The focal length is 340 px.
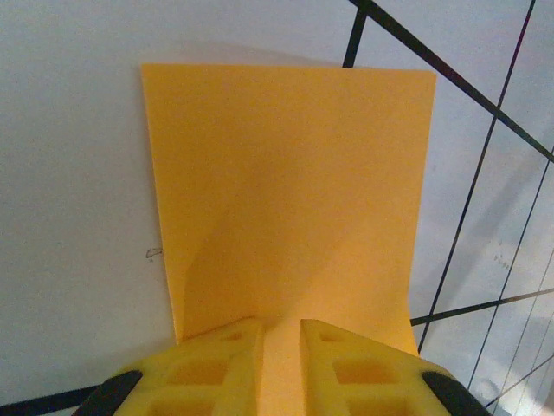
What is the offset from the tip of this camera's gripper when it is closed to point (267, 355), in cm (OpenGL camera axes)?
(-0.4, -0.8, -0.5)

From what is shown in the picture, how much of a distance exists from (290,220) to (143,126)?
0.043 meters

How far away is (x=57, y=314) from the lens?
0.204 ft

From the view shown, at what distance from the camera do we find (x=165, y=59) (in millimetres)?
62

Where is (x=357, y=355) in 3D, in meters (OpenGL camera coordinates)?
(0.017, -0.030, -0.071)

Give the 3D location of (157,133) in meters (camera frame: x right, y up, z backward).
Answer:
(-0.022, 0.014, -0.064)

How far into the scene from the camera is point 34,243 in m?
0.057

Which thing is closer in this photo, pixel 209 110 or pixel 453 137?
pixel 209 110

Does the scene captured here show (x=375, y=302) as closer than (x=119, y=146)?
No

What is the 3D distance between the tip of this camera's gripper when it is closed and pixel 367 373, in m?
0.028

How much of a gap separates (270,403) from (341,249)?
0.052 metres

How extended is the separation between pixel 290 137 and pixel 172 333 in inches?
2.11

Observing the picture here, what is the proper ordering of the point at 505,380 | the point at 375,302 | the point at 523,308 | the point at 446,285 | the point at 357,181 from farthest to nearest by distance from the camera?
1. the point at 505,380
2. the point at 523,308
3. the point at 446,285
4. the point at 375,302
5. the point at 357,181

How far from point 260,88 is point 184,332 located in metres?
0.058

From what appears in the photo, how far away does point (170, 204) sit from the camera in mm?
69

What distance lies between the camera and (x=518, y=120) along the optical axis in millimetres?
169

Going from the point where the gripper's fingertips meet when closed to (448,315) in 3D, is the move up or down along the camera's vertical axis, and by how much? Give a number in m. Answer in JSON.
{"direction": "down", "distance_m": 0.021}

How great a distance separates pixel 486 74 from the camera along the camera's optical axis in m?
0.137

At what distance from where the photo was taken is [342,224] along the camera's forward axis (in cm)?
10.4

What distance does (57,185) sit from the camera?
0.057 metres

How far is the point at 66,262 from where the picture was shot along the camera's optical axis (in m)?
0.061

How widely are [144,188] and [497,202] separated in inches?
7.19

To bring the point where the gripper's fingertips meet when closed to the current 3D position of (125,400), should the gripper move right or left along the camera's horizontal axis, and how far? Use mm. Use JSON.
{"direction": "left", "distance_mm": 26}

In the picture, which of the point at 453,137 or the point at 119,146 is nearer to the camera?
the point at 119,146

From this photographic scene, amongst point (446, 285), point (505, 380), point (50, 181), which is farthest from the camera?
point (505, 380)

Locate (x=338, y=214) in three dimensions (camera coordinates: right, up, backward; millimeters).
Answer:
(19, -1, -102)

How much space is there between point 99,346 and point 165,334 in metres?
0.014
